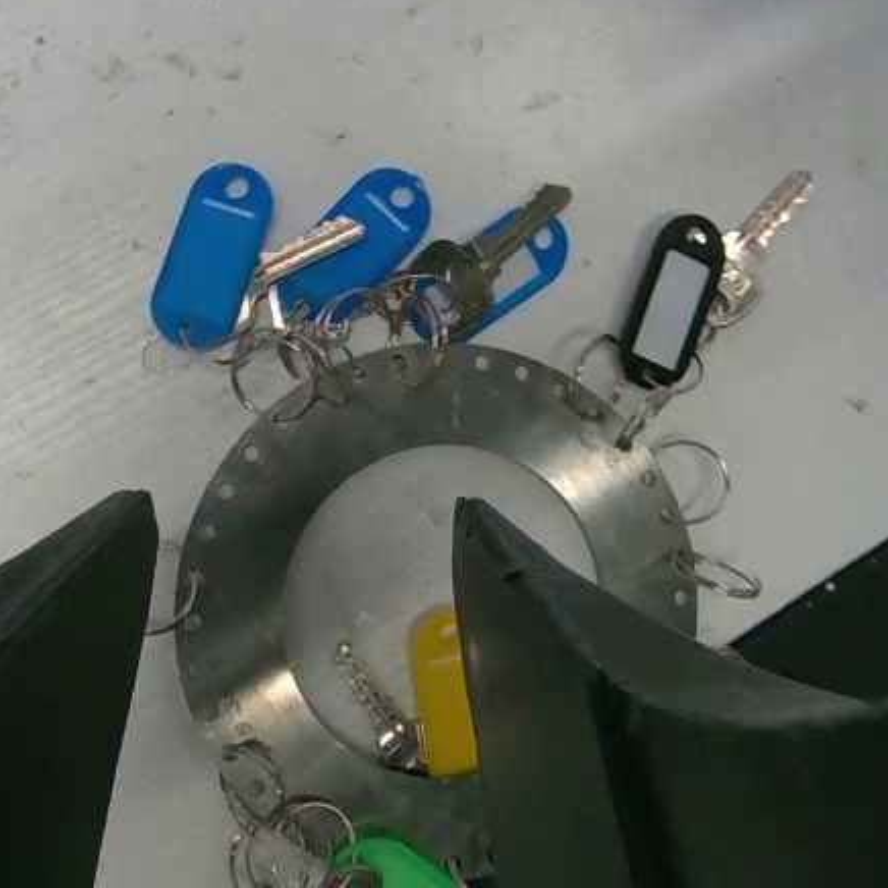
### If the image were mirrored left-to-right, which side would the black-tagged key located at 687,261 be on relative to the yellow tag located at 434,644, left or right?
Left

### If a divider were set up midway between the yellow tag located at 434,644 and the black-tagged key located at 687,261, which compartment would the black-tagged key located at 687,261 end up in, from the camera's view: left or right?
Right

